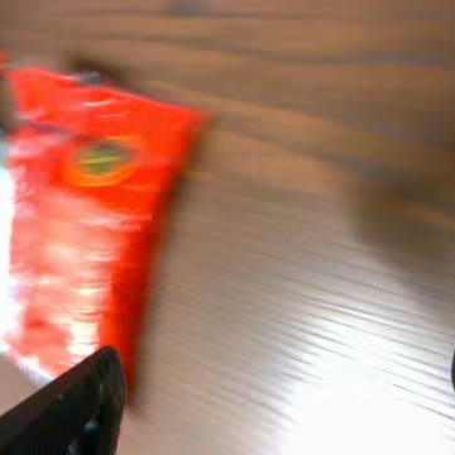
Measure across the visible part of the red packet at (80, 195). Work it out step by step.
Physical size ≈ 13.8 cm
Edges: (34, 367), (110, 87)
Size in pixels = √((110 − 34)² + (367 − 87)²) = 290 px
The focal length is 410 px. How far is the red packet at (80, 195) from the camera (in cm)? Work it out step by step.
Depth = focal length × physical size ÷ size in pixels = 410 × 13.8 ÷ 290 = 19.5 cm
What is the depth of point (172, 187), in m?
0.19
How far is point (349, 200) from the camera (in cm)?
14.9
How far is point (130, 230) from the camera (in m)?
0.17
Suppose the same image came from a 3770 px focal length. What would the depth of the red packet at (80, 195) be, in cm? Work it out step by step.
Depth = focal length × physical size ÷ size in pixels = 3770 × 13.8 ÷ 290 = 179.4 cm
